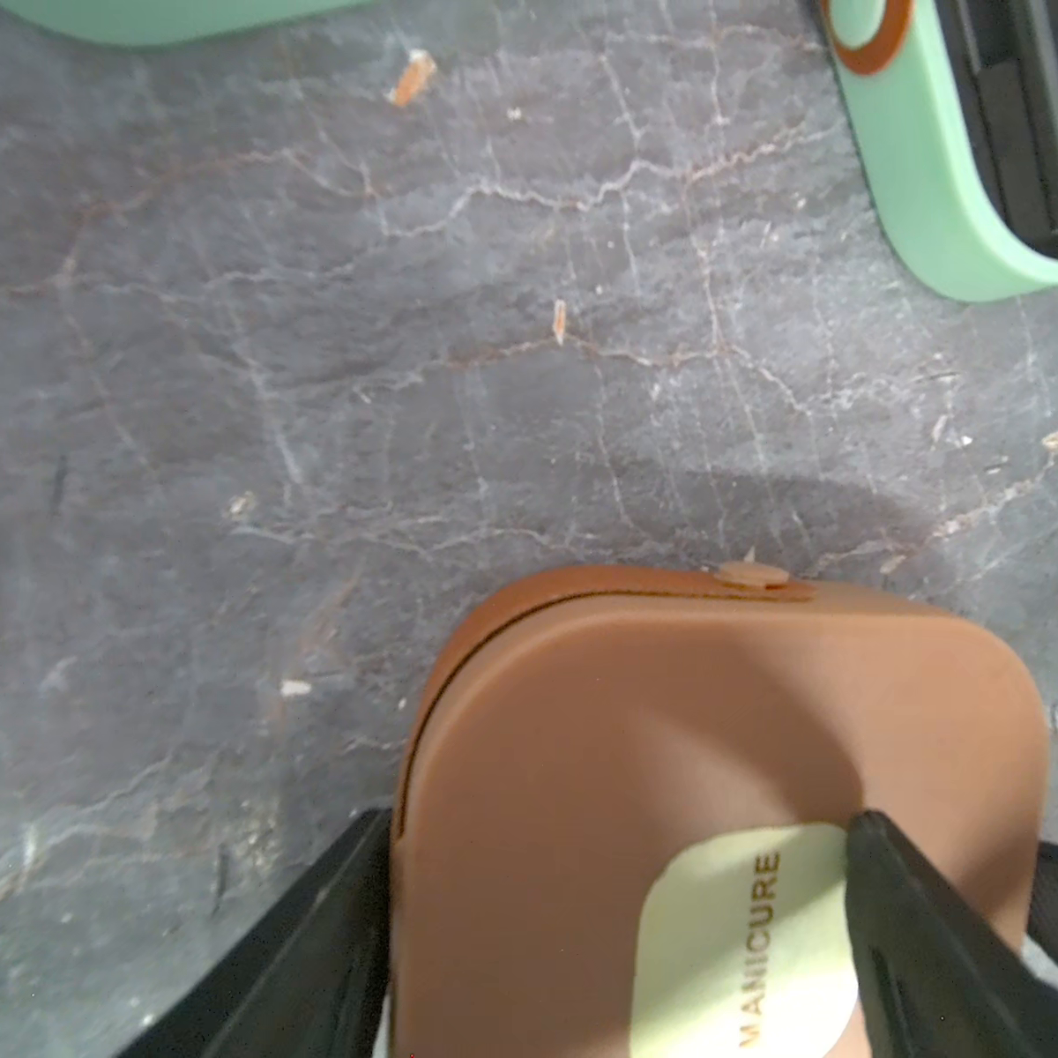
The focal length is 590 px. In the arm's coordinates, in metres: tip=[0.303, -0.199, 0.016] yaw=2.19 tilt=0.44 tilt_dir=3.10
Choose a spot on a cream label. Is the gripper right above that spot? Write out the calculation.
Cream label: at (738, 933)
Spot straight below the gripper: (618, 849)
Error right in the image ≈ 0.016 m
Error up in the image ≈ -0.009 m
Image right, in the arm's axes = (cos(yaw), sin(yaw)) = (cos(2.19), sin(2.19)) = (-0.580, 0.814)
Image up, in the arm's axes = (-sin(yaw), cos(yaw)) = (-0.814, -0.580)
Move = error right * image right + error up * image up = 0.016 * (-0.580, 0.814) + (-0.009) * (-0.814, -0.580) = (-0.002, 0.018) m
Target = tip + move = (0.303, -0.199) + (-0.002, 0.018) = (0.301, -0.181) m
Length of the move = sqrt((-0.002)^2 + 0.018^2) = 0.018 m
Lined up (within 0.02 m)? 0.018 < 0.02, so yes
